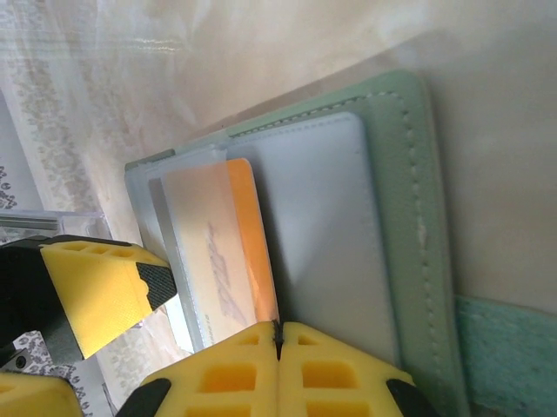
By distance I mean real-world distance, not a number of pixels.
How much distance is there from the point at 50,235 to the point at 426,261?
10.67 inches

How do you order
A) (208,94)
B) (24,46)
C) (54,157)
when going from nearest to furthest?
1. (208,94)
2. (24,46)
3. (54,157)

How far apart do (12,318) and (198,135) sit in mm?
127

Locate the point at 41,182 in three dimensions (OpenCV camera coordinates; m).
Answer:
(-0.370, -0.047, 0.528)

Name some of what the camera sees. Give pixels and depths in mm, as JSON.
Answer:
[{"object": "card holder", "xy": [409, 191], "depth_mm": 61}]

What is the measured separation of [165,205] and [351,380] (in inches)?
3.89

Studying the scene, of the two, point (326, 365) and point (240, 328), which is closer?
point (326, 365)

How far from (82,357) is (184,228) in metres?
0.094

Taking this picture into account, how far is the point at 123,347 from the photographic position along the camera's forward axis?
1.250 feet

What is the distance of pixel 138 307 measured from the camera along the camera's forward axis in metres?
0.157

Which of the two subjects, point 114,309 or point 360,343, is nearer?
point 360,343

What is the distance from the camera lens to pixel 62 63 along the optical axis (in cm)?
23.2

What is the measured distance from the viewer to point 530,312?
54 millimetres

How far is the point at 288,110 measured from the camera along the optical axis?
3.16 inches

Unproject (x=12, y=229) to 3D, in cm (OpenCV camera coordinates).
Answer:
(-18.6, 1.2, 23.6)

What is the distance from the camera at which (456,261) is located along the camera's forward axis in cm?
6.1

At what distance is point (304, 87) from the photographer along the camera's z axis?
0.252ft

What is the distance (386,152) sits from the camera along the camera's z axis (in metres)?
0.063
